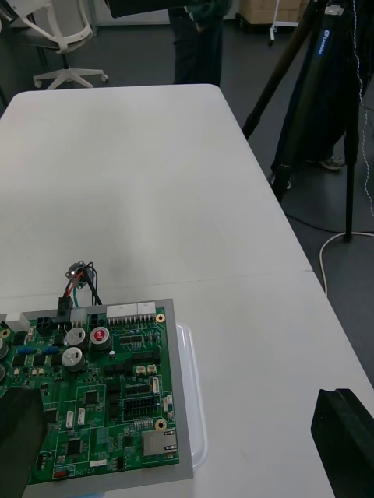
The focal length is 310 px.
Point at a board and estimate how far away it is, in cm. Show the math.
Pixel: (122, 405)
Edges: (77, 321), (100, 473)
Size in the image = sqrt((100 - 77)**2 + (473 - 321)**2) = 154 px
True size ~ 13.1 cm
Distance = focal length * true size / size in the image = 310 * 13.1 / 154 = 26.4 cm
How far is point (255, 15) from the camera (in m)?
3.90
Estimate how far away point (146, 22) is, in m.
4.33
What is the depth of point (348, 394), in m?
0.09
